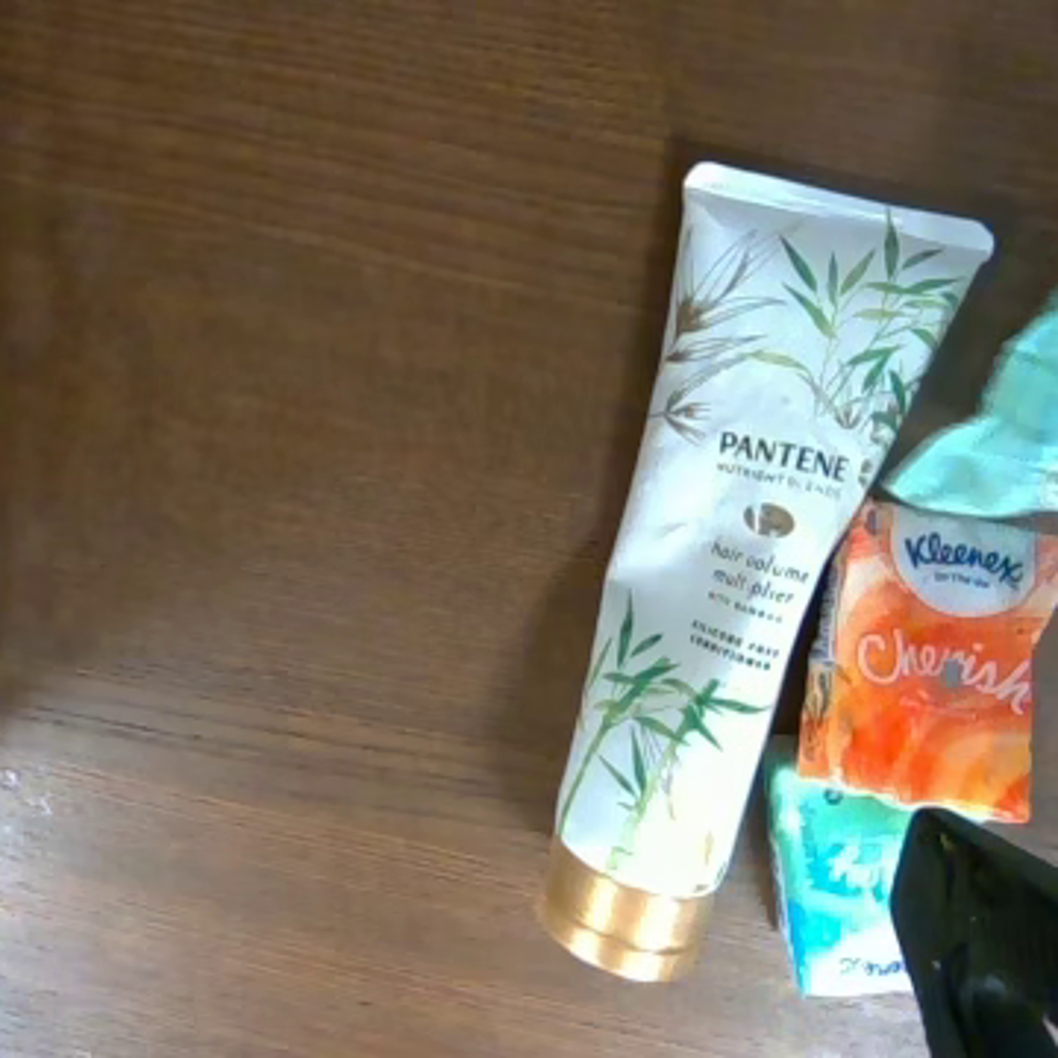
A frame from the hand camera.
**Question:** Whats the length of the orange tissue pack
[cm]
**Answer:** 7.2 centimetres

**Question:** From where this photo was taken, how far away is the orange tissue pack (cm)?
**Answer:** 23.8 centimetres

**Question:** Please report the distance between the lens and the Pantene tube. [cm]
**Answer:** 23.4 centimetres

